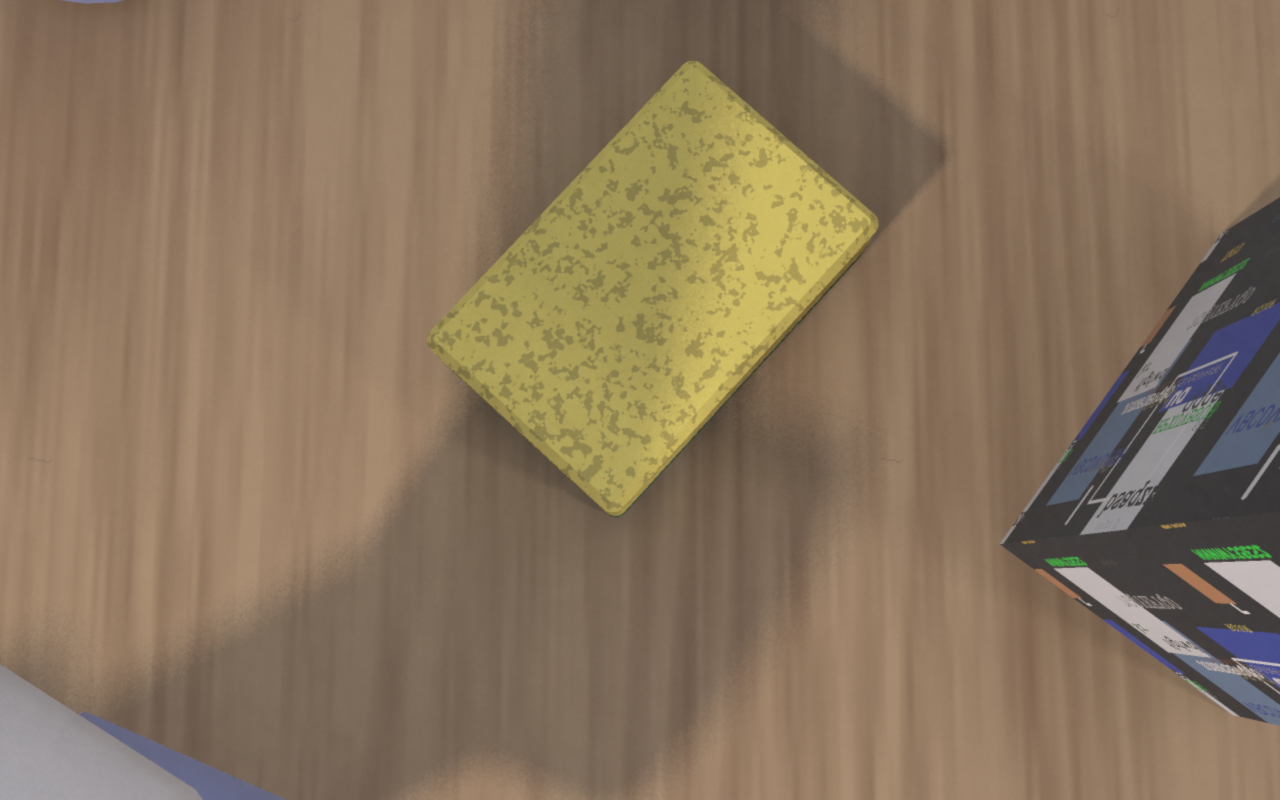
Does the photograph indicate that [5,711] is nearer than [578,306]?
Yes

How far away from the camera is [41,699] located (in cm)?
19.1

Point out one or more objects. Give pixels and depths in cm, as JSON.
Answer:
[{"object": "sponge", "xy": [653, 287], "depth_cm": 29.5}]

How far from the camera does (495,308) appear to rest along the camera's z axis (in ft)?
0.968

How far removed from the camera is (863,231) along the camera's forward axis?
0.296m

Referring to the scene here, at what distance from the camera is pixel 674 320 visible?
294 mm

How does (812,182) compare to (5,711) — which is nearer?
(5,711)

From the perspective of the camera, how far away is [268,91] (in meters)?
0.329

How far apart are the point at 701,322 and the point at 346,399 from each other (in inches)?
3.42

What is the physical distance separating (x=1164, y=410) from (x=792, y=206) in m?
0.088

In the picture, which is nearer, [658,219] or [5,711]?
[5,711]

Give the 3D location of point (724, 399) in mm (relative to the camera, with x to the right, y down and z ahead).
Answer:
(19, 0, 301)

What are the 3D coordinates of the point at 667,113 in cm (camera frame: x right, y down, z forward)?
(0.6, -6.3, 30.0)

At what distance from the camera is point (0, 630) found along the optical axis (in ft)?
1.027

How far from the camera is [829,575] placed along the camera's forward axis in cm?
31.2

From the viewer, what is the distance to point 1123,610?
0.285m

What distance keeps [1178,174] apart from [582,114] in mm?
142

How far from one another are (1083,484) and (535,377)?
0.378 feet
